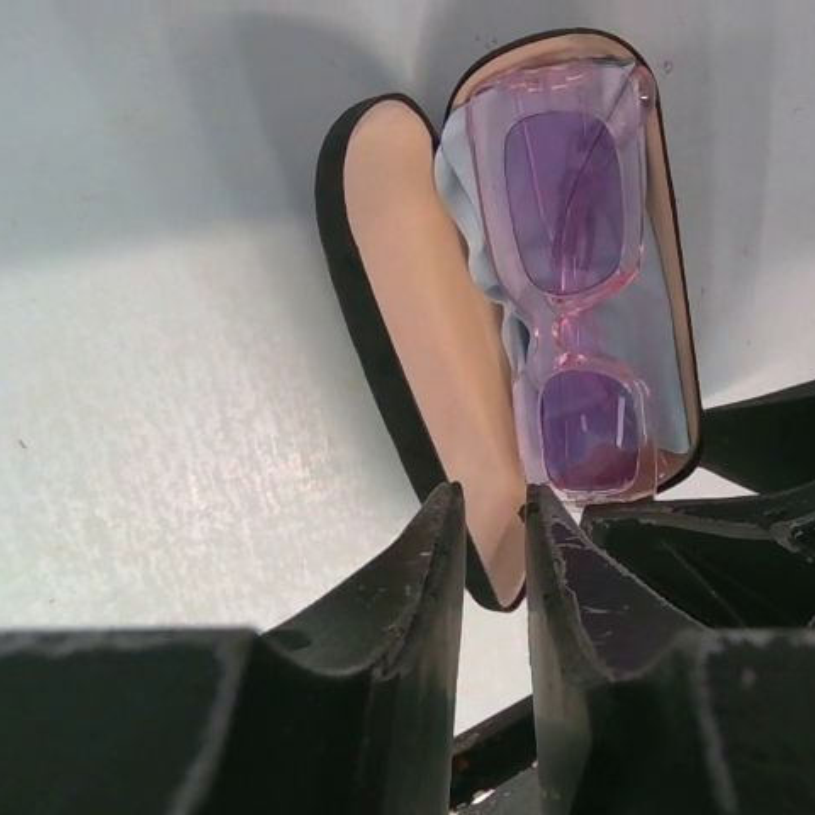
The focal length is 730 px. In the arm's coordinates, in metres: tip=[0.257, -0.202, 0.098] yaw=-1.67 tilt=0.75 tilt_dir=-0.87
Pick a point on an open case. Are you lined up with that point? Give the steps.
Open case: at (398, 306)
Spot straight below the gripper: (331, 379)
Gap right in the image: about 0.018 m
Gap up in the image: about 0.022 m
Image right, in the arm's axes = (cos(yaw), sin(yaw)) = (cos(-1.67), sin(-1.67)) = (-0.099, -0.995)
Image up, in the arm's axes = (-sin(yaw), cos(yaw)) = (0.995, -0.099)
Move = gap right * image right + gap up * image up = 0.018 * (-0.099, -0.995) + 0.022 * (0.995, -0.099) = (0.020, -0.020) m
Goal = tip + move = (0.257, -0.202) + (0.020, -0.020) = (0.277, -0.222) m
Length of the move = sqrt(0.020^2 + (-0.020)^2) = 0.028 m
Lined up (within 0.02 m)? 0.028 >= 0.02, so no
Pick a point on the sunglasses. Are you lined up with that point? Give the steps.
Sunglasses: at (567, 289)
Spot straight below the gripper: (331, 379)
Gap right in the image: about 0.053 m
Gap up in the image: about 0.029 m
Image right, in the arm's axes = (cos(yaw), sin(yaw)) = (cos(-1.67), sin(-1.67)) = (-0.099, -0.995)
Image up, in the arm's axes = (-sin(yaw), cos(yaw)) = (0.995, -0.099)
Move = gap right * image right + gap up * image up = 0.053 * (-0.099, -0.995) + 0.029 * (0.995, -0.099) = (0.024, -0.056) m
Goal = tip + move = (0.257, -0.202) + (0.024, -0.056) = (0.281, -0.258) m
Length of the move = sqrt(0.024^2 + (-0.056)^2) = 0.061 m
Lined up (within 0.02 m)? 0.061 >= 0.02, so no
